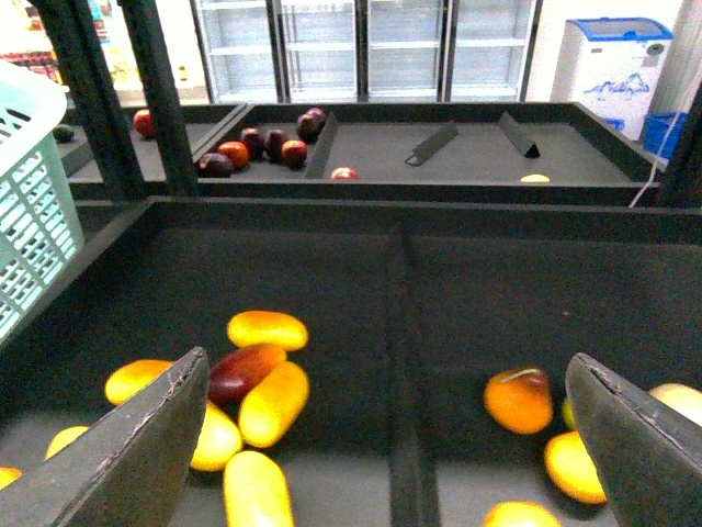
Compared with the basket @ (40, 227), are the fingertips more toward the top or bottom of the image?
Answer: The fingertips are nearer the bottom of the image than the basket @ (40, 227).
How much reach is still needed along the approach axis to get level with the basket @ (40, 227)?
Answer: Approx. 30.1cm.
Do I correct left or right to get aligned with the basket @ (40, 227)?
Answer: I'd say left.
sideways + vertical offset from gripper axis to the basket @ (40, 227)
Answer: Move 30.7cm left and 10.4cm down.
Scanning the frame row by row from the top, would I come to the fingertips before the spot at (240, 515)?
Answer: Yes.
